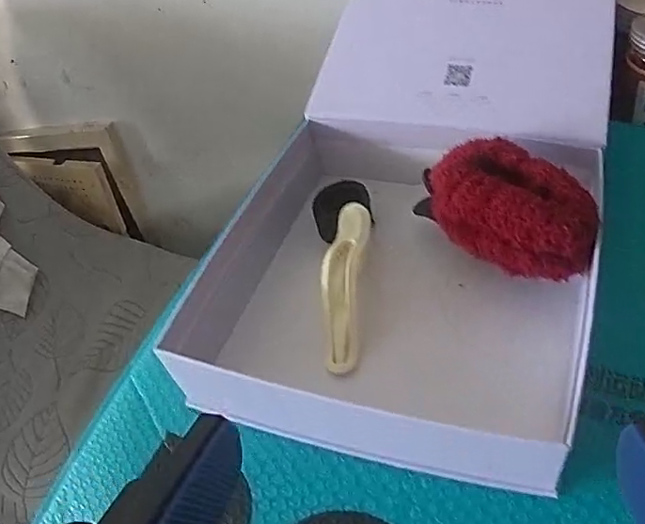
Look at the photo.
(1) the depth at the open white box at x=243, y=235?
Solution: About 0.398 m.
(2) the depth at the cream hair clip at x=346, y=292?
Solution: About 0.364 m.
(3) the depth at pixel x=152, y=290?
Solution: About 0.883 m.
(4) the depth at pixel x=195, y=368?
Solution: About 0.319 m.
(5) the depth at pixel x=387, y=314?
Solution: About 0.382 m.
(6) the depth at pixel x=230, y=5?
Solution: About 0.673 m.
